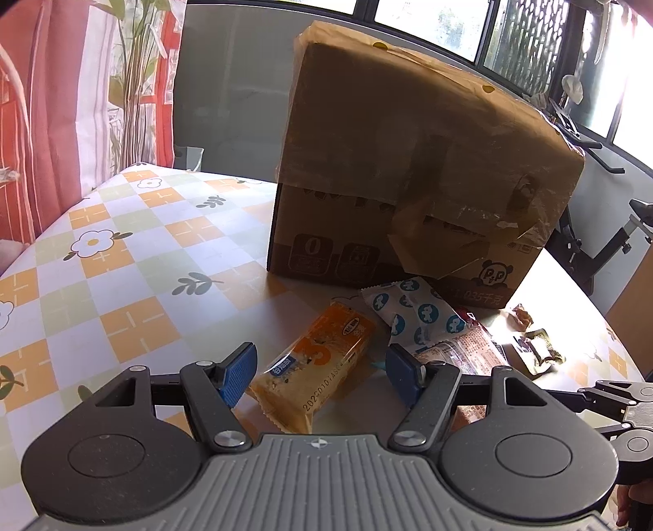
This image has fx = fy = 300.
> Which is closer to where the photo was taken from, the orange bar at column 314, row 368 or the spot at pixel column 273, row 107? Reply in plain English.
The orange bar at column 314, row 368 is closer.
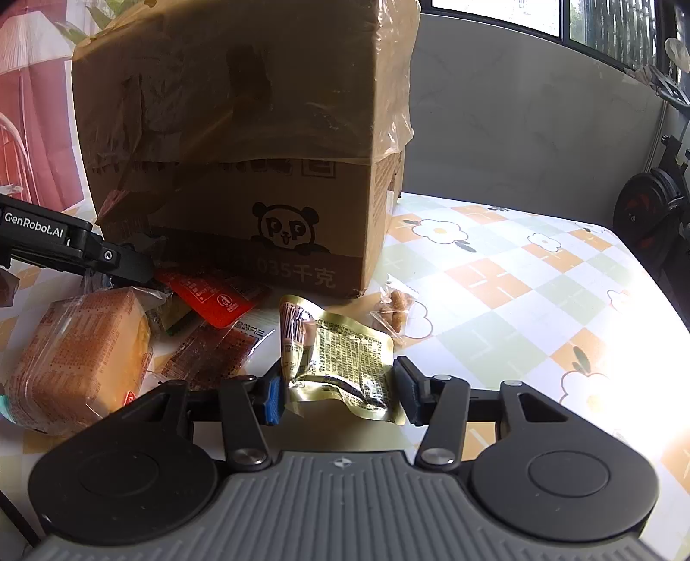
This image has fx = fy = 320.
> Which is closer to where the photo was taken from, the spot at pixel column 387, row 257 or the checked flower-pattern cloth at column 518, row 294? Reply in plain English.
The checked flower-pattern cloth at column 518, row 294 is closer.
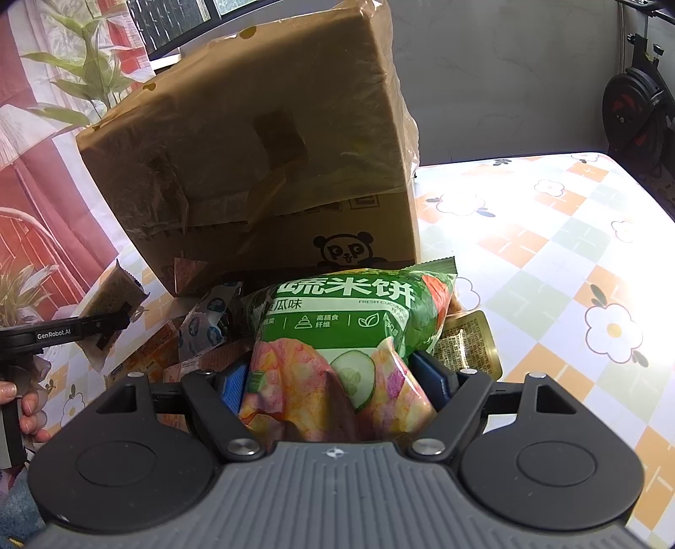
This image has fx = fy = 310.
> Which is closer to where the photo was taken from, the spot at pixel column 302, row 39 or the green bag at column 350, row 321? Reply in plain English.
The green bag at column 350, row 321 is closer.
